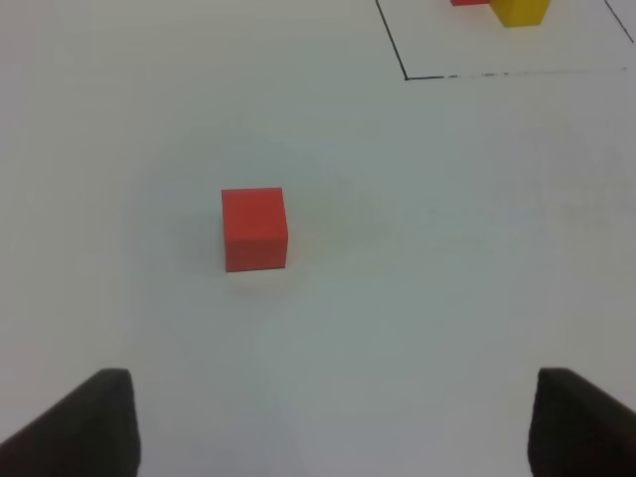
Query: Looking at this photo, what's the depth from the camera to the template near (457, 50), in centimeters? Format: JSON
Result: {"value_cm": 53.5}
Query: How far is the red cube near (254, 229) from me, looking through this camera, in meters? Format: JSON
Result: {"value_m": 0.354}
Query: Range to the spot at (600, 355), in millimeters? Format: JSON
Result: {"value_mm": 374}
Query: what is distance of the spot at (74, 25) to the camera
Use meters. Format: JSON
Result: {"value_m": 0.514}
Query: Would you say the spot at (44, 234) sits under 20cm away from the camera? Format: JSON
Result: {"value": false}
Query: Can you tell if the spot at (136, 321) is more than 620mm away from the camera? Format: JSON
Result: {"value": false}
